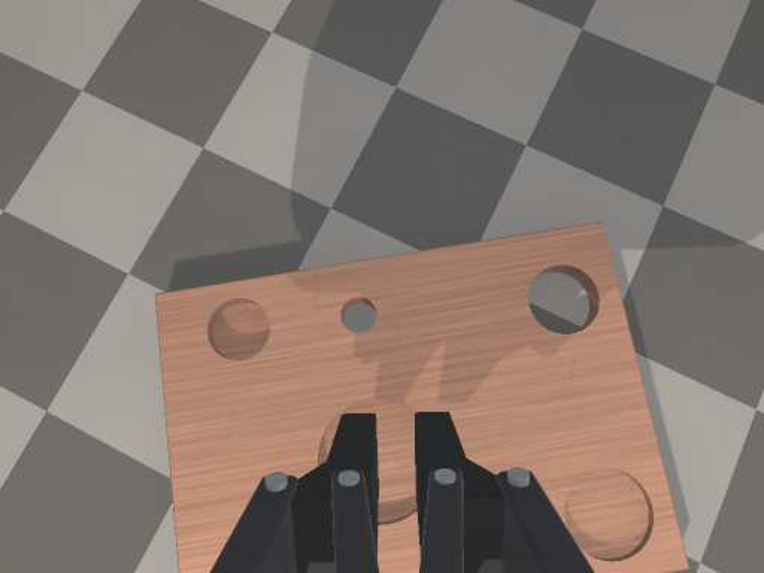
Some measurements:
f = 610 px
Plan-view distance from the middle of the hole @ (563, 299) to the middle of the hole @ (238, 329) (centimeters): 10 centimetres
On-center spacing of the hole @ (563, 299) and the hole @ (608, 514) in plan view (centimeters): 6 centimetres
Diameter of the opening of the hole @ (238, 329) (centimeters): 2 centimetres
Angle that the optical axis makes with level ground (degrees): 78°
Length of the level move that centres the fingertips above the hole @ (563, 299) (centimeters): 7 centimetres
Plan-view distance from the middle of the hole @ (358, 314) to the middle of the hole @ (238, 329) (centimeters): 4 centimetres
